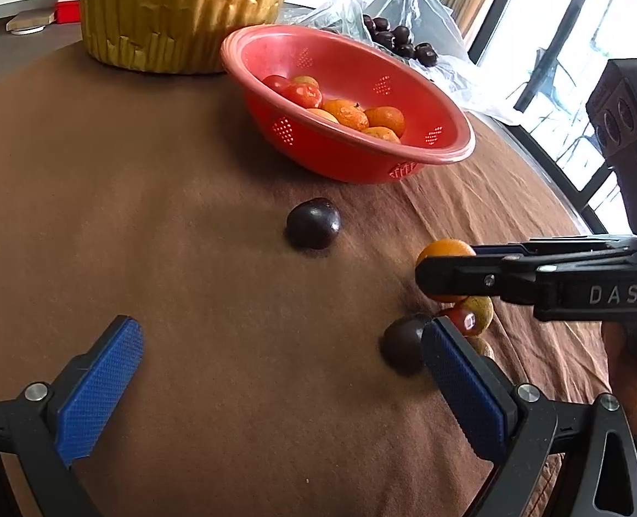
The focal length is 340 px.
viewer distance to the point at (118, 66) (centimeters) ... 22.4
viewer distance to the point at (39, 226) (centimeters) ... 12.9
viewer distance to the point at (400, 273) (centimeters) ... 19.7
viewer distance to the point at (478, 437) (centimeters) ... 7.4
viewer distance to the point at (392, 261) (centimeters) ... 20.0
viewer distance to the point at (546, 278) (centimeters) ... 10.2
